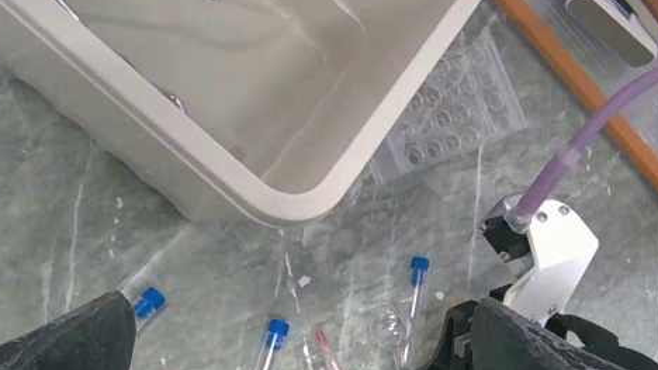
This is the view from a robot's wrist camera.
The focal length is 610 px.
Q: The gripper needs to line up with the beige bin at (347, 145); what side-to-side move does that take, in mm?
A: Right 15 mm
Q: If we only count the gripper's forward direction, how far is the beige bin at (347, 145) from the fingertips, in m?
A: 0.124 m
